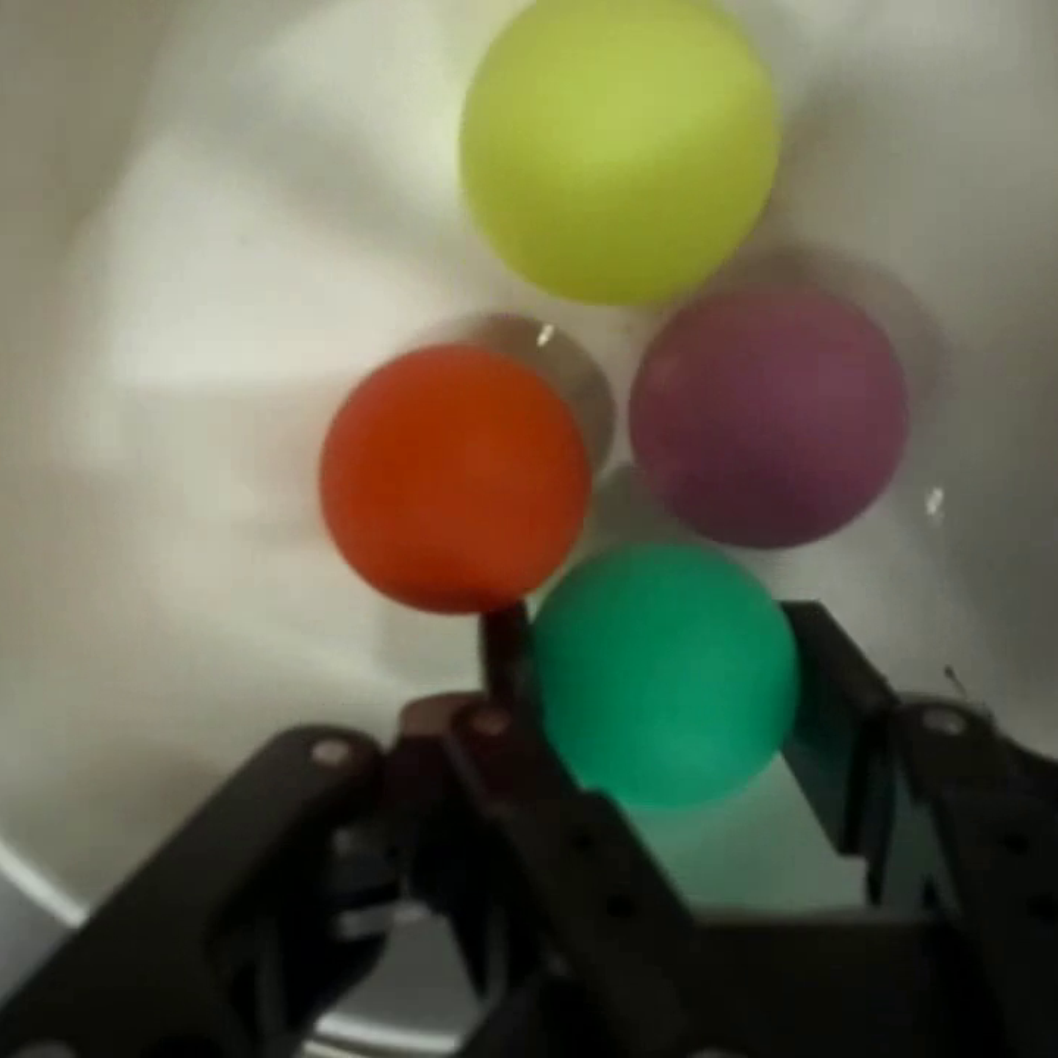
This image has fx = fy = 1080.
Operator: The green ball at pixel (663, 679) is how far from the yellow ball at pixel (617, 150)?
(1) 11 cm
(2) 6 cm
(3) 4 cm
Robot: (2)
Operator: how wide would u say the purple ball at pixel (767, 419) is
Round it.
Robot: 4 cm.
